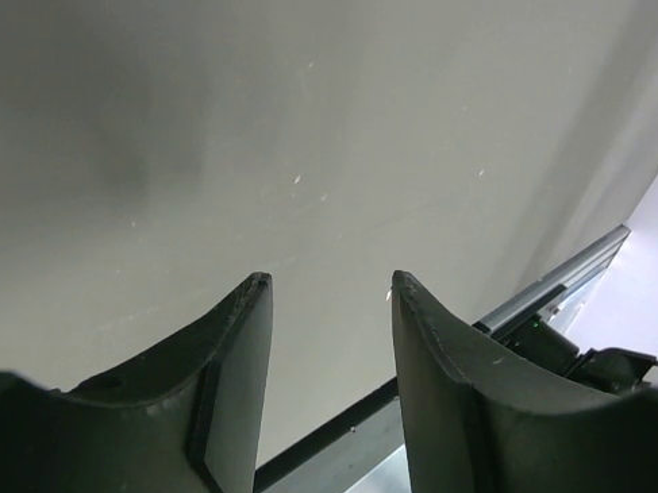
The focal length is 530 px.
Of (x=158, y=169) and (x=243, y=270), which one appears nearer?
(x=158, y=169)

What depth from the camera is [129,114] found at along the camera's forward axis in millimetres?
134

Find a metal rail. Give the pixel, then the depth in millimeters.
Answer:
[564, 277], 648 millimeters

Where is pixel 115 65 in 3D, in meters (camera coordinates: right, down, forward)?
(-0.051, -0.043, 0.124)

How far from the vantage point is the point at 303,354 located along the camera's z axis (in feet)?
0.951

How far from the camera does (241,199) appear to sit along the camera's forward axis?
0.182 meters

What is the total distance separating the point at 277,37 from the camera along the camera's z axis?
0.494 feet

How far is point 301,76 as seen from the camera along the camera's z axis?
16.7cm

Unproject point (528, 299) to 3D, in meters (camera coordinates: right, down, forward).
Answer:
(0.218, 0.057, 0.578)

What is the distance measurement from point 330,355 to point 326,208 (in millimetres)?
126

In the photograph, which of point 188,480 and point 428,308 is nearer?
point 188,480

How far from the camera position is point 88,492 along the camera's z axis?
0.160ft

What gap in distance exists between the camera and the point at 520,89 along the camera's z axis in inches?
10.90

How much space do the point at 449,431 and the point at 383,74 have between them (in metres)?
0.148

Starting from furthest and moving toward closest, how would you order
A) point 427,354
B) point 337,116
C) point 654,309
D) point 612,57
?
point 654,309, point 612,57, point 337,116, point 427,354

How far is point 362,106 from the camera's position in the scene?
0.197 metres

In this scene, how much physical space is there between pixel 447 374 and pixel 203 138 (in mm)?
107
